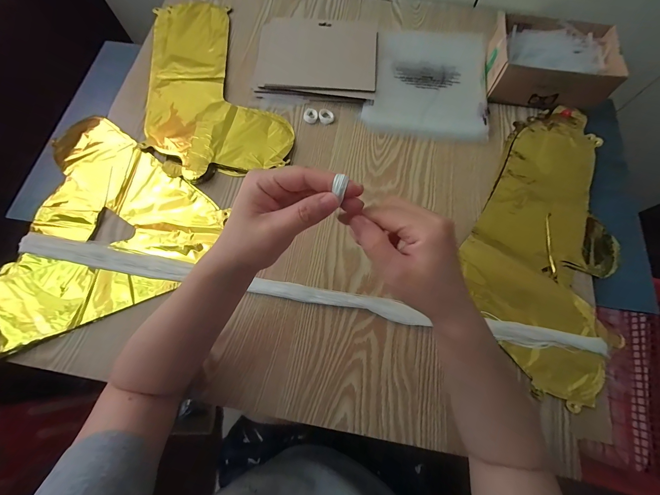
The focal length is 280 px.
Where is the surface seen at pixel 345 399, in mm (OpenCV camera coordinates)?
(19, 190, 353)

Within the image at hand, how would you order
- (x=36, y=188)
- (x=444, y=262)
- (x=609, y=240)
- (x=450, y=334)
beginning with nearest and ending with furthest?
(x=444, y=262) → (x=450, y=334) → (x=609, y=240) → (x=36, y=188)

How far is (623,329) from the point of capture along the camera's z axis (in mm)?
768

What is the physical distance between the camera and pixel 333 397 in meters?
0.353

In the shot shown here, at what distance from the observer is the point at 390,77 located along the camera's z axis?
0.510 meters

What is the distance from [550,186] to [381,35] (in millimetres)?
407

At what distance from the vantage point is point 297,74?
0.516 metres

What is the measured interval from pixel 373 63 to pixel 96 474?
64.3cm

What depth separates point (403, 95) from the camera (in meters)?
0.502

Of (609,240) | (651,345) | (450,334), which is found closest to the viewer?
(450,334)

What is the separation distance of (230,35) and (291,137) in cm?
27.6

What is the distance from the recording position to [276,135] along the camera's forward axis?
0.476 metres

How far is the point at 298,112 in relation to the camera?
49.5 centimetres

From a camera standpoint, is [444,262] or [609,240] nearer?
[444,262]

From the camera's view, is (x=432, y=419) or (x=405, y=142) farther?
(x=405, y=142)

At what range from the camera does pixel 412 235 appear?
7.70 inches

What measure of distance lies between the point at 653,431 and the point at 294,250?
3.069 feet

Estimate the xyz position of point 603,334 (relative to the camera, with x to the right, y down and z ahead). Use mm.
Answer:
(705, 224, 727)

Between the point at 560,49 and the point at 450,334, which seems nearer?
the point at 450,334

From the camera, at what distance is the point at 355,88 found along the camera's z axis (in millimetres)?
504

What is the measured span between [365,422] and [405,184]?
34.1cm

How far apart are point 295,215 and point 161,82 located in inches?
19.66

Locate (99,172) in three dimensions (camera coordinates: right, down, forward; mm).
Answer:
(-369, -120, 453)
